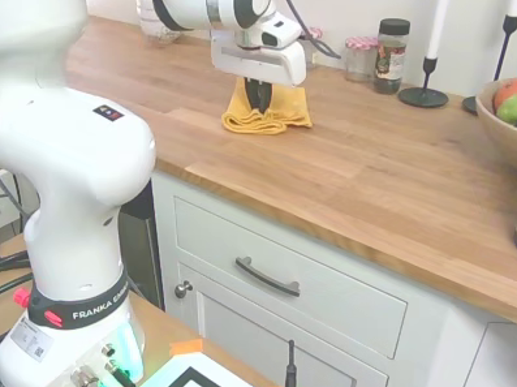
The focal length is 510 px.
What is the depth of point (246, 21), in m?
0.789
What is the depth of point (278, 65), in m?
0.911
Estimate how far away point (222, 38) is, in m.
0.963
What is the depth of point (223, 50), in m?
0.981
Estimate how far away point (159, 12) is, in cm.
82.3
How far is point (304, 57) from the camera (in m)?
0.905
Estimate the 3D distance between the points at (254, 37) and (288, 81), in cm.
9.9
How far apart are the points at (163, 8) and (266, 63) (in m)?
0.214
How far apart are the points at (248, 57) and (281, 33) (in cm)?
9.9
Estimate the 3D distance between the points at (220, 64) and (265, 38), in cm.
14.9
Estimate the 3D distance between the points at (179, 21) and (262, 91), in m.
0.229
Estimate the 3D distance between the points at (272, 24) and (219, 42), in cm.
12.8
